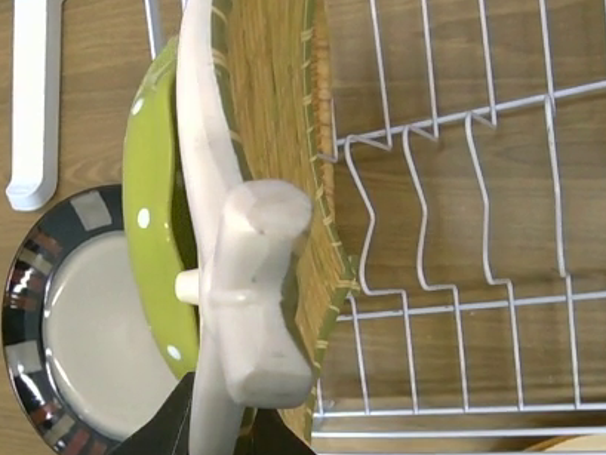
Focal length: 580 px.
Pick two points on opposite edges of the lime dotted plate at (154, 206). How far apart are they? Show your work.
Physical span ≈ 11.5 cm
Opposite edges: (145, 74), (171, 369)
Span in the image = √((171 - 145)² + (369 - 74)²) = 296 px
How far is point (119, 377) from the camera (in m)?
0.449
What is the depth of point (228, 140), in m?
0.087
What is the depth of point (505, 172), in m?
0.343
